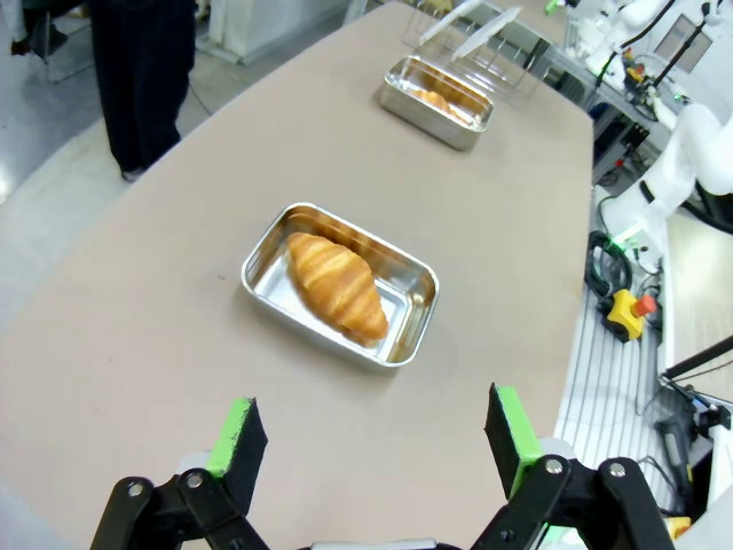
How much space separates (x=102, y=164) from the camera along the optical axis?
4.649 feet

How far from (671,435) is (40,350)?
103.2cm

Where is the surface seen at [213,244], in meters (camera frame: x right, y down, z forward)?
(-0.170, -0.041, 0.440)

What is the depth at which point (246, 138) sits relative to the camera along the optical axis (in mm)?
529

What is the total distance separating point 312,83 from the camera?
0.626m

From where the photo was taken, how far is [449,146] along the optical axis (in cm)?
64.5

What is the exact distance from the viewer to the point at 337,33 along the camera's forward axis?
73.3 cm

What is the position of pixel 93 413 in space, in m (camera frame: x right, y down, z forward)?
(-0.257, 0.124, 0.319)

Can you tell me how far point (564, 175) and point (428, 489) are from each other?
61.9 cm

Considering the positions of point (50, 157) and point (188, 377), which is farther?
point (50, 157)

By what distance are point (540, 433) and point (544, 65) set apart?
1909 millimetres

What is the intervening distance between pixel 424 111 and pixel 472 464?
503 mm

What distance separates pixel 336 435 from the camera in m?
0.383

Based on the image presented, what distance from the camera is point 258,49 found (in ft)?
6.799

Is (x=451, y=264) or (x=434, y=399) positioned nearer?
(x=434, y=399)

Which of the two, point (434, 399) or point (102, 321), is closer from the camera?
point (102, 321)

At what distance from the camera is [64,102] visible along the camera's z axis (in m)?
1.503

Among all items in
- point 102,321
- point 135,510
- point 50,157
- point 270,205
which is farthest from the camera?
point 50,157

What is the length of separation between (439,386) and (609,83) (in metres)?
1.822

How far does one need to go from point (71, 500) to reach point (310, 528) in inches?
8.97

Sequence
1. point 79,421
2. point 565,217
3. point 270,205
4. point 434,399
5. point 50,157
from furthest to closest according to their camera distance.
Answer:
point 50,157 > point 565,217 > point 270,205 > point 434,399 > point 79,421

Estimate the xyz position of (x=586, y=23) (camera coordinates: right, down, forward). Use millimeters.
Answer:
(1293, -1510, 1862)

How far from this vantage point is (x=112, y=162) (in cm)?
143.3
